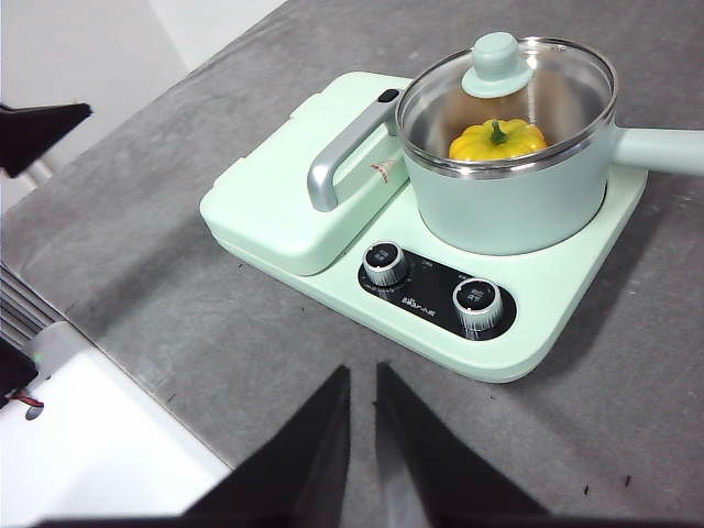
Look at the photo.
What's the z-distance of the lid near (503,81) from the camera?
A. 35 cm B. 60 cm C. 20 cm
A. 35 cm
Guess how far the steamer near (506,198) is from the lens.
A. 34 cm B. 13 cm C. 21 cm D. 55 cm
A. 34 cm
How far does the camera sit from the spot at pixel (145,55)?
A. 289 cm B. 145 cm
B. 145 cm
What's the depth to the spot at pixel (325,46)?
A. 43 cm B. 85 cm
B. 85 cm
